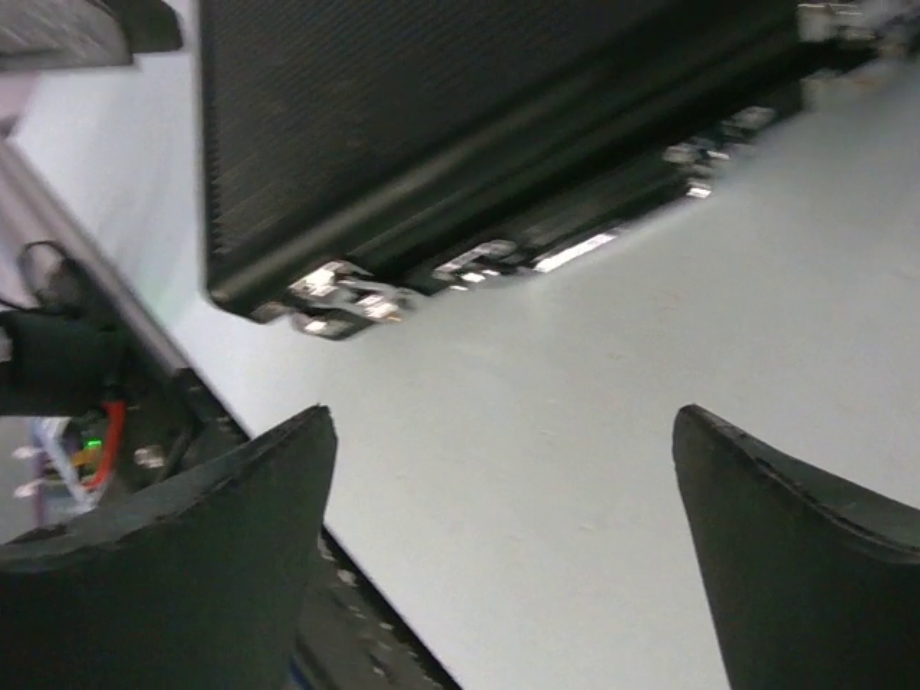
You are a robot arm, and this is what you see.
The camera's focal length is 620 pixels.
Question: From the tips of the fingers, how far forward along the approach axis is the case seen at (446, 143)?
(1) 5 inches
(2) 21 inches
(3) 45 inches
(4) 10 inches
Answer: (1) 5 inches

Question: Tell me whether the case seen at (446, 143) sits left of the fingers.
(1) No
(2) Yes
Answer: (2) Yes

